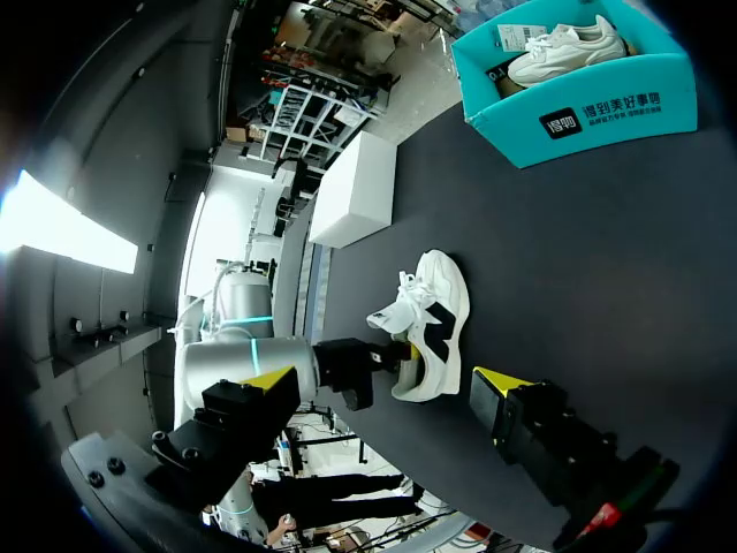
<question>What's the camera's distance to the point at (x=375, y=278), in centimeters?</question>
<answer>That's 73.0 centimeters.</answer>
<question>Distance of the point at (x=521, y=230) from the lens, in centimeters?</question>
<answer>That's 35.6 centimeters.</answer>
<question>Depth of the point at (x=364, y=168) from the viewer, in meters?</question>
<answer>The depth is 0.650 meters.</answer>
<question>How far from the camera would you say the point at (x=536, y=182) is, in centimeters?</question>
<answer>Its depth is about 33.1 centimeters.</answer>
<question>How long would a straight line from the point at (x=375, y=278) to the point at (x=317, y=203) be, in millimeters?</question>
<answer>roughly 448 millimeters</answer>
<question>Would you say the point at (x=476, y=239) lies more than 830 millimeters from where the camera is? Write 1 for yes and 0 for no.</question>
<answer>0</answer>
